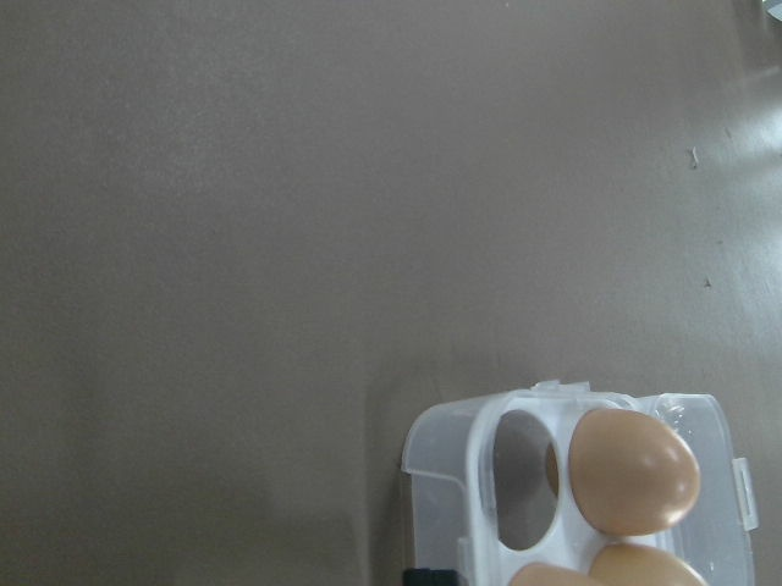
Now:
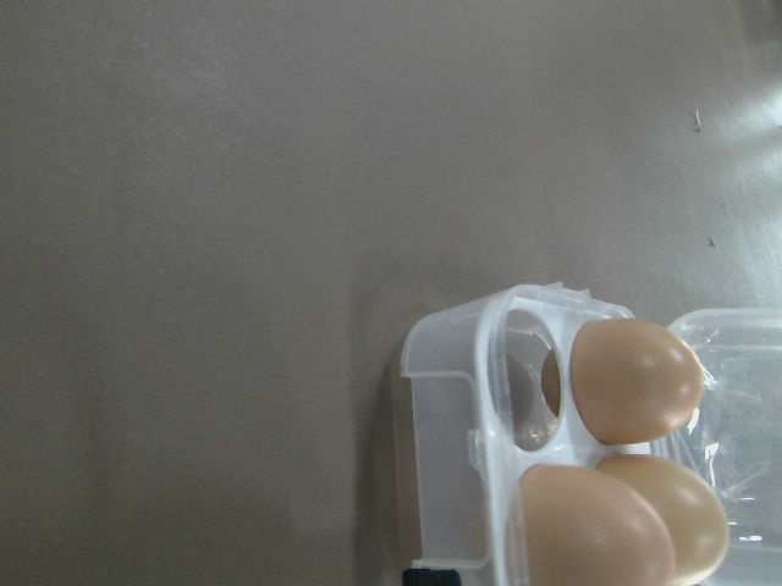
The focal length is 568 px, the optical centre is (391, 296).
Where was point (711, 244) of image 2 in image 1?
[708, 285]
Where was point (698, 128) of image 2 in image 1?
[695, 166]
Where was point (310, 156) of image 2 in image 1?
[295, 244]
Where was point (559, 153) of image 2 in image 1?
[554, 208]
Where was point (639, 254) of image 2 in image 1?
[636, 306]
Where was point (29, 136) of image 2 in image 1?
out of view
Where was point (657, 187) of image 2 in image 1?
[655, 232]
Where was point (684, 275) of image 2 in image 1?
[682, 322]
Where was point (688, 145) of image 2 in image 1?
[686, 184]
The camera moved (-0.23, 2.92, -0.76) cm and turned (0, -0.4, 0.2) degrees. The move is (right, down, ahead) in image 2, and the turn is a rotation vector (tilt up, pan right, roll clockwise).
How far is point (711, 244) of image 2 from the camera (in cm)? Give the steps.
In image 1: (708, 285)
Lens distortion: small
With the camera's turn undone = (708, 285) rotated by (0, 0.4, -0.2) degrees = (713, 284)
Disparity in y = 284 - 244 = 40 px
Pixels from centre = 284 - 296 = -12 px
Depth = (focal length · move down - pixels from centre · move ahead) / disparity = (568 · 2.92 - (-12) · (-0.76)) / 40 = (1658.56 - 9.12) / 40 = 1649.44 / 40 = 41.2 cm
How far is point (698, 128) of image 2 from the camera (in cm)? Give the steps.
In image 1: (695, 166)
Lens distortion: small
With the camera's turn undone = (695, 166) rotated by (0, 0.4, -0.2) degrees = (700, 164)
Disparity in y = 164 - 128 = 36 px
Pixels from centre = 164 - 296 = -132 px
Depth = (focal length · move down - pixels from centre · move ahead) / disparity = (568 · 2.92 - (-132) · (-0.76)) / 36 = (1658.56 - 100.32) / 36 = 1558.24 / 36 = 43.3 cm
